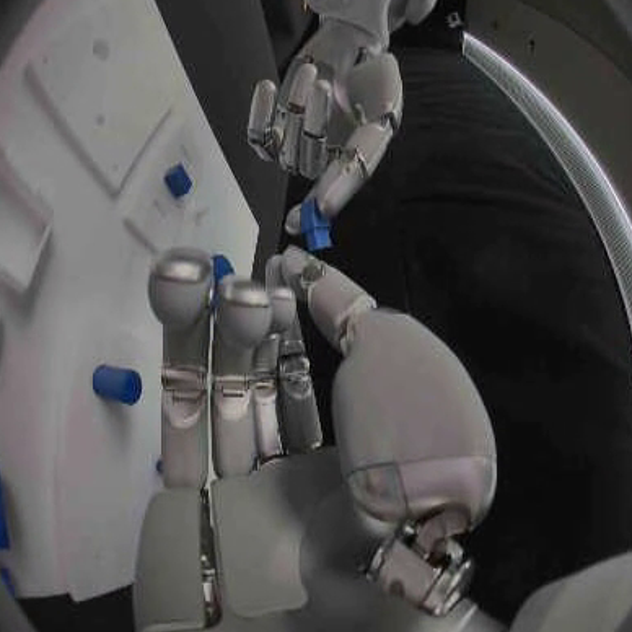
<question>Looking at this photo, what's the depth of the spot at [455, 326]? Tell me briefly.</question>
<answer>Approximately 63.2 cm.</answer>
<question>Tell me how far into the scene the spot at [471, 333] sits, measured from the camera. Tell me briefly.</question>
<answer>It's 61.4 cm away.</answer>
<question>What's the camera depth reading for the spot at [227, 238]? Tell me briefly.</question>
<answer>The spot at [227, 238] sits about 27.7 cm away.</answer>
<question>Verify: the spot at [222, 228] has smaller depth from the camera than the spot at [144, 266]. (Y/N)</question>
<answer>N</answer>
